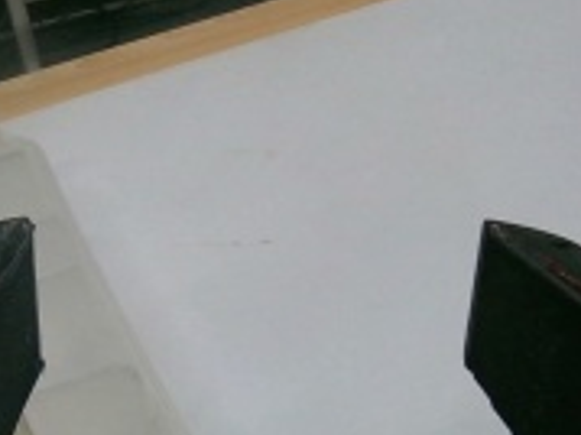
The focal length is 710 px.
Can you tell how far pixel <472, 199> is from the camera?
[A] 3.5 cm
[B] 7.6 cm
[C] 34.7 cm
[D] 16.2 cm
C
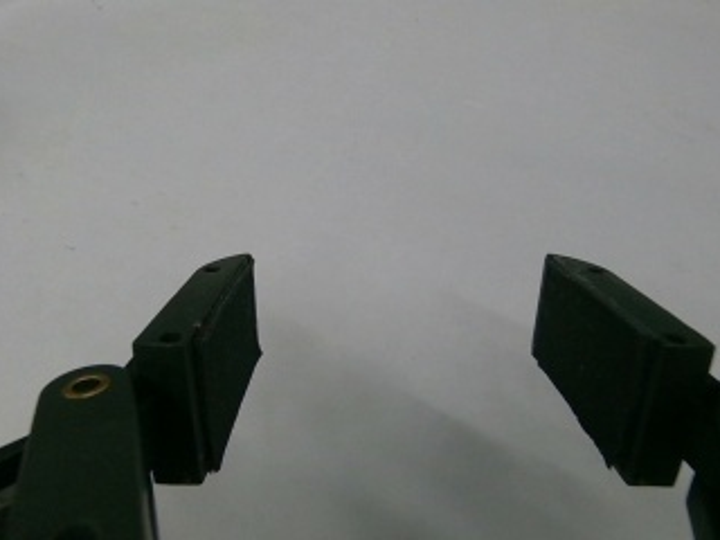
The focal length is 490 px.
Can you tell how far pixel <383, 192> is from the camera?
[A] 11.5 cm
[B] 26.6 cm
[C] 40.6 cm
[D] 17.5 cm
D
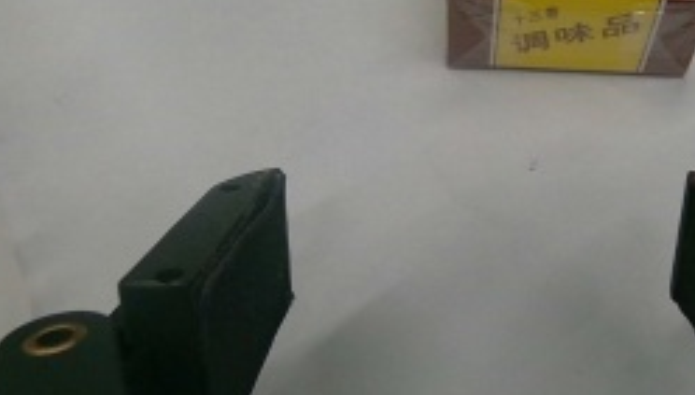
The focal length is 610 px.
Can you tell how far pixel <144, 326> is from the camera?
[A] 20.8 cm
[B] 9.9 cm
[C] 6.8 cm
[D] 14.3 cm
C
